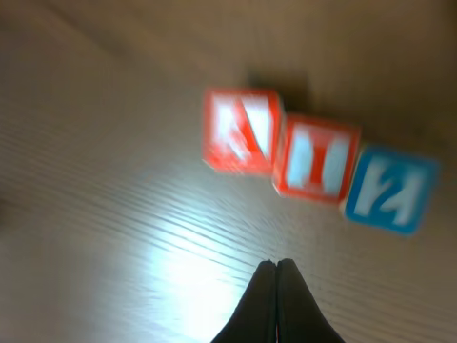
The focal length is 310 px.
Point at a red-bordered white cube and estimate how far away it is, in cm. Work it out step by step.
Position in the image: (242, 119)
Opposite edges: (239, 171), (244, 90)
Size in the image = sqrt((244 - 239)^2 + (171 - 90)^2) = 81 px
Real size: about 3.4 cm
Depth = focal length * real size / size in the image = 310 * 3.4 / 81 = 13.0 cm
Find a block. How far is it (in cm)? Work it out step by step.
Position in the image: (394, 177)
Opposite edges: (353, 180), (428, 199)
Size in the image = sqrt((428 - 353)^2 + (199 - 180)^2) = 77 px
Real size: about 3.1 cm
Depth = focal length * real size / size in the image = 310 * 3.1 / 77 = 12.5 cm
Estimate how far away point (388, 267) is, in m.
0.16
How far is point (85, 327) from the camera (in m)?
0.18
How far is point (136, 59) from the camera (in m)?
0.16
